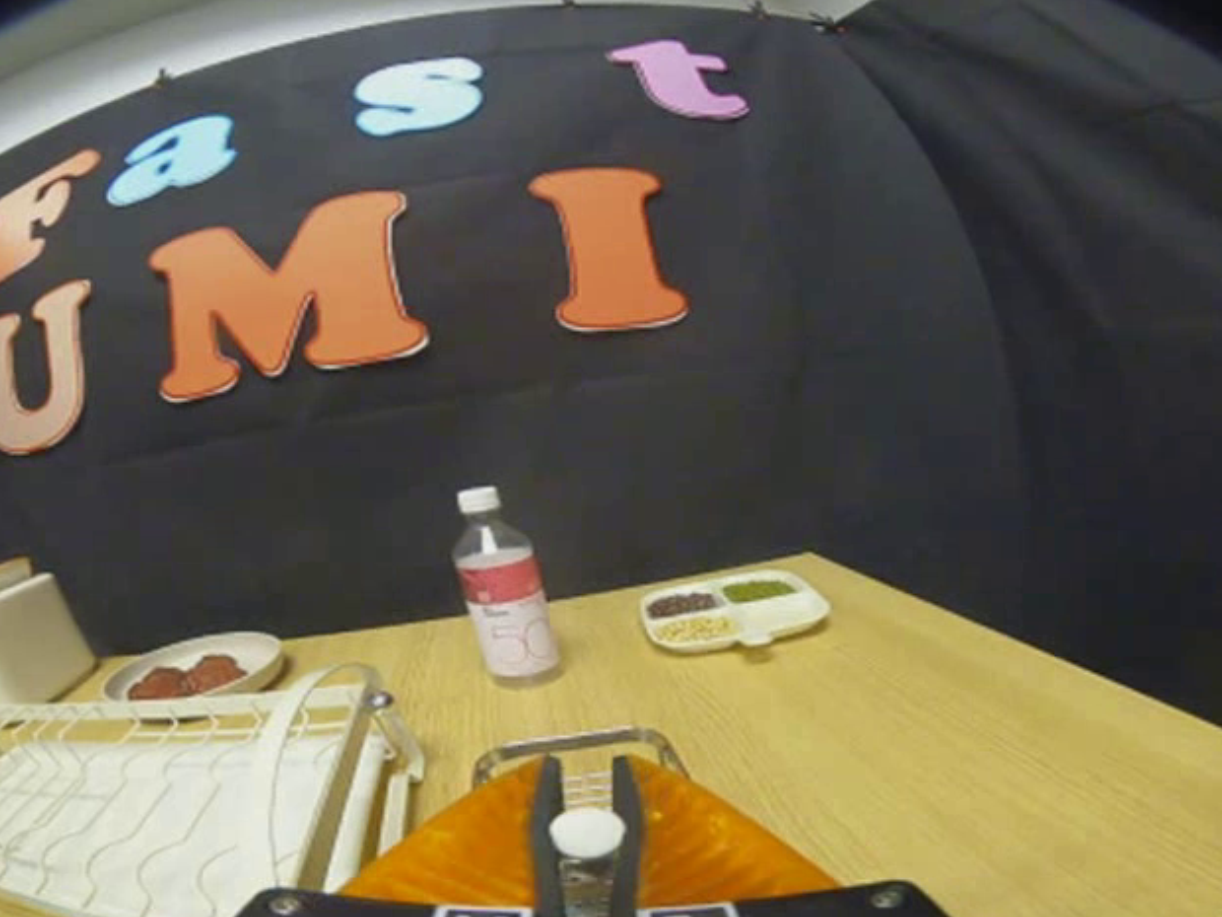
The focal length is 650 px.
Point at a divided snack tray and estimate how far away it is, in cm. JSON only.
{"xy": [730, 626], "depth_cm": 52.2}
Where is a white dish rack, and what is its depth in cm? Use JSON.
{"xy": [89, 817], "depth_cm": 30.6}
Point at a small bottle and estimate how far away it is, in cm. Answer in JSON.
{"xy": [493, 551], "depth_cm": 46.7}
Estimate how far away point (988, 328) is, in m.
0.715
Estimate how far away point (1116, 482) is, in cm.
61.3
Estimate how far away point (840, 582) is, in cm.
62.1
